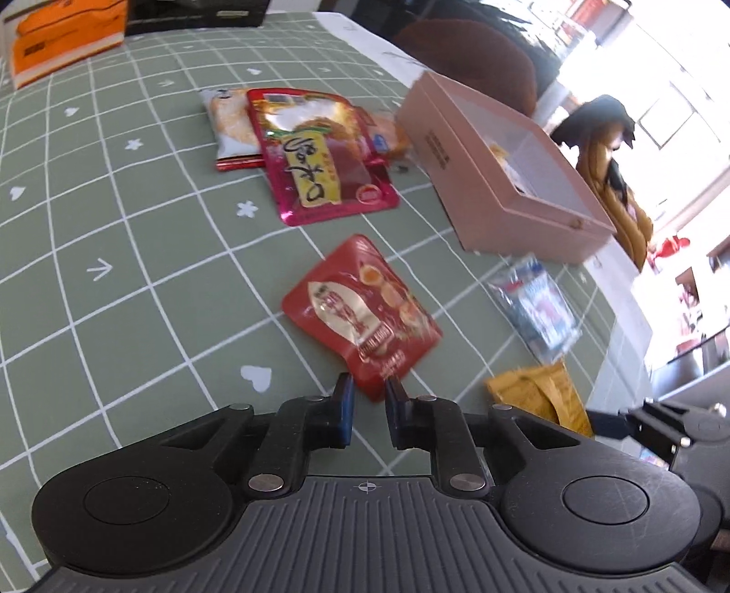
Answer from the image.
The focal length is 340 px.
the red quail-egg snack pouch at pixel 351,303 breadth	76 mm
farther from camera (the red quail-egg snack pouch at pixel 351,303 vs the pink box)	The pink box
